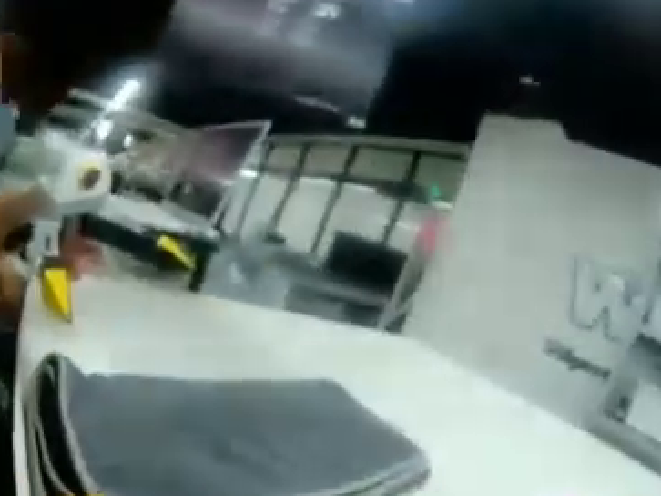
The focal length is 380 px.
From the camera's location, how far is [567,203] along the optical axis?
101.09 inches

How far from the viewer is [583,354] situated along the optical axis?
2.204 metres

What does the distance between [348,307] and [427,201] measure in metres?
1.784

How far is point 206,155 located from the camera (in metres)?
0.859

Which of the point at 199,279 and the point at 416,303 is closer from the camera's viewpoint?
the point at 199,279

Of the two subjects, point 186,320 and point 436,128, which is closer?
point 186,320

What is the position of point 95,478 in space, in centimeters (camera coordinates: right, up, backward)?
(-11.6, -10.4, -13.6)

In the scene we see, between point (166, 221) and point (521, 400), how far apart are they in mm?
1046

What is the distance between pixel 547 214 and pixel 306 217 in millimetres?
3099

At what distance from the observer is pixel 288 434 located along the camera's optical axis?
284 mm

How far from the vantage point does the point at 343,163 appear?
490.8 cm

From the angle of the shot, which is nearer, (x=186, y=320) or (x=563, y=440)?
(x=186, y=320)

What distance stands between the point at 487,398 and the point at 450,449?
44.6cm

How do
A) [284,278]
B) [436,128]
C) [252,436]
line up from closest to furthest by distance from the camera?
[252,436]
[284,278]
[436,128]

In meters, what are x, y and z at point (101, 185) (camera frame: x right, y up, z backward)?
(-0.233, 0.077, -0.346)

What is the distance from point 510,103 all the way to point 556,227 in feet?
3.751

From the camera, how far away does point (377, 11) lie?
0.731m

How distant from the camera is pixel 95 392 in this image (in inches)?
8.45

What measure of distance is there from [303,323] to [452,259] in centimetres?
229.9

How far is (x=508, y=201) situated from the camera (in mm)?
2792

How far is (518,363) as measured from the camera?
98.19 inches

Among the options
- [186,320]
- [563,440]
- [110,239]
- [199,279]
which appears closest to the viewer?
[110,239]

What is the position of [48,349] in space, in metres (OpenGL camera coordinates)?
(-0.277, -0.082, -0.294)
